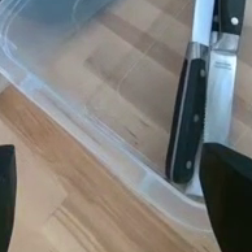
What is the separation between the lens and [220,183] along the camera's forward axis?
98 mm

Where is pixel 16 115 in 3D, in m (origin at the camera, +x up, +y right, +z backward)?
(0.011, -0.105, -0.393)

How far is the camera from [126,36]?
1.309 ft

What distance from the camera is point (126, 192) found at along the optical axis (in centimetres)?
36.0

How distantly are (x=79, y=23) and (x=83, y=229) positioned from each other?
194mm

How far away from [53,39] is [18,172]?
13.4cm

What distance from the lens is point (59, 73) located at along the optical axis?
398mm

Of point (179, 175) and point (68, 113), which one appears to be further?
point (179, 175)

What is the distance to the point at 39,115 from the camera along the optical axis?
0.39 m

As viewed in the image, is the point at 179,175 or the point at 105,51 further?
the point at 105,51

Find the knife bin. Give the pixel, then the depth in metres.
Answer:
[81, 115], 0.229 metres

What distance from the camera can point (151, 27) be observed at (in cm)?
39.7

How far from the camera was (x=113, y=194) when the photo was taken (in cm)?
36.0

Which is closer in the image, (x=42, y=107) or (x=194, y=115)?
(x=42, y=107)

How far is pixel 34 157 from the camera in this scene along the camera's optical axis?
0.38 metres

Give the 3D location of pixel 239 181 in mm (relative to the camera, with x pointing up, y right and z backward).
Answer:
(-11, 23, -90)

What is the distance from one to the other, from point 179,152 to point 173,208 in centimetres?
13.7

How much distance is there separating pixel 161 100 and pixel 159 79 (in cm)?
2.0
